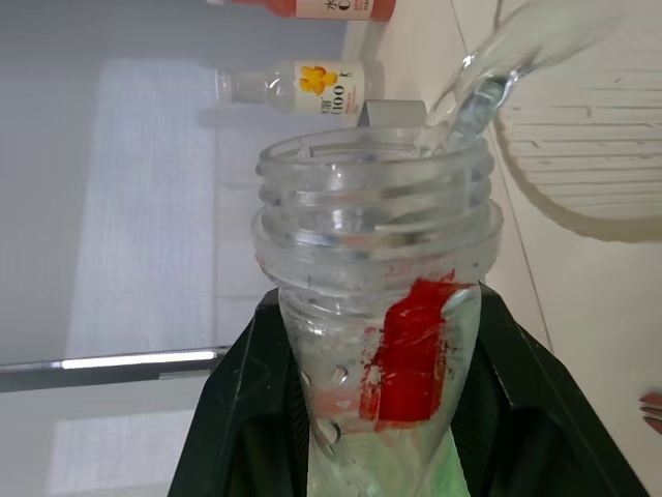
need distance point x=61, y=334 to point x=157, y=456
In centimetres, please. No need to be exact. approximately 25 centimetres
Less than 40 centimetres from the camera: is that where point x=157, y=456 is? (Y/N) N
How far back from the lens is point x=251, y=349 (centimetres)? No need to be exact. approximately 7 centimetres
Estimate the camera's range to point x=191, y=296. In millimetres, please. approximately 687 millimetres
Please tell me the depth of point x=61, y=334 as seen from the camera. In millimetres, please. approximately 647 millimetres
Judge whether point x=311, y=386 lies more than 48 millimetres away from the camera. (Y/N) Y
